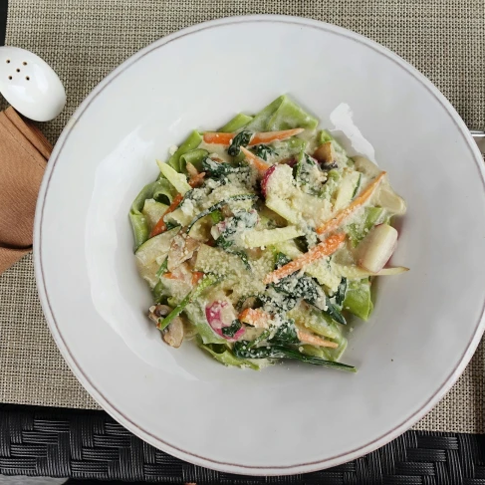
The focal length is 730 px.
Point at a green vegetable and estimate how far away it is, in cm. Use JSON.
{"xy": [285, 354], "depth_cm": 42.8}
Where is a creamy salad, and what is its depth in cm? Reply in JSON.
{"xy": [265, 239], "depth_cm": 40.7}
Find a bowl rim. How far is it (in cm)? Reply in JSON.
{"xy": [229, 464], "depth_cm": 38.9}
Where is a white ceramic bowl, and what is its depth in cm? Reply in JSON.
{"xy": [277, 394], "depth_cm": 41.3}
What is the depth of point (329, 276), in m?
0.415
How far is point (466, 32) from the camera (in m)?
0.493
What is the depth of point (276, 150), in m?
0.440
